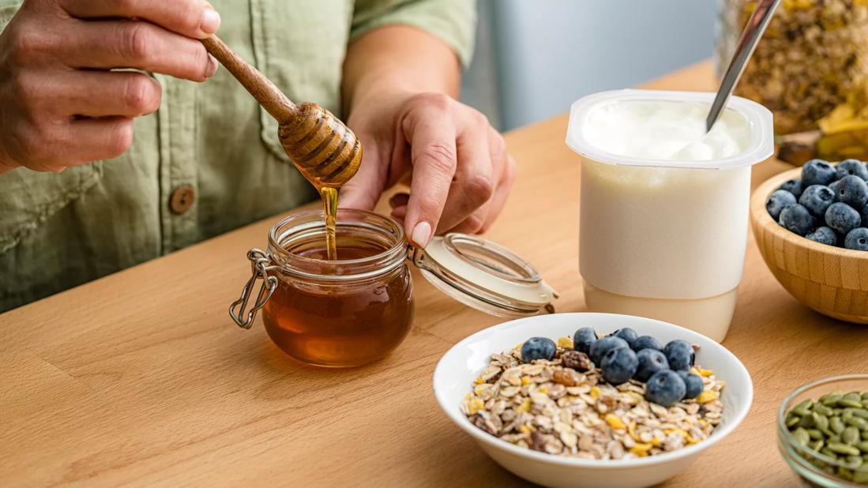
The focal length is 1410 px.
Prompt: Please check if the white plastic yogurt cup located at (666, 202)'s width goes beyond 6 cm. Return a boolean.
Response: true

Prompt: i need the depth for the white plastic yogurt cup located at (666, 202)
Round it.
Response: 61 cm

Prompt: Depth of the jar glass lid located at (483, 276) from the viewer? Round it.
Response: 66 cm

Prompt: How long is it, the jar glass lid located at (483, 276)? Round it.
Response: 7 cm

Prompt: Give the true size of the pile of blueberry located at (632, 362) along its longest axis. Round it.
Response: 7 cm

